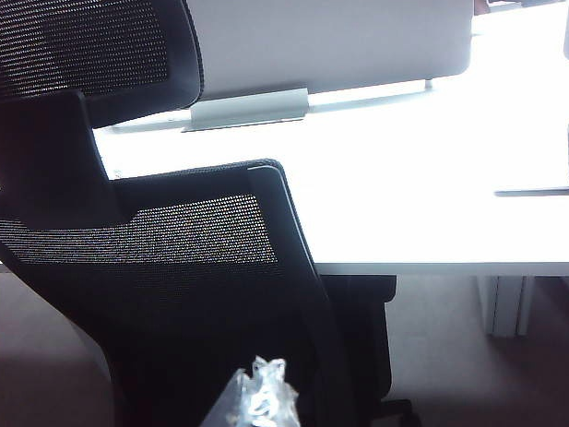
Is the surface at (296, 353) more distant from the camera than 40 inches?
no
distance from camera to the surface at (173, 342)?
Roughly 68.0 centimeters from the viewpoint.
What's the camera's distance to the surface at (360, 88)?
Somewhere near 118.3 centimeters.
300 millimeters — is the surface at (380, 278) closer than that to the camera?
no
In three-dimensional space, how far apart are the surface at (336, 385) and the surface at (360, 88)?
I get 82.8 centimeters.
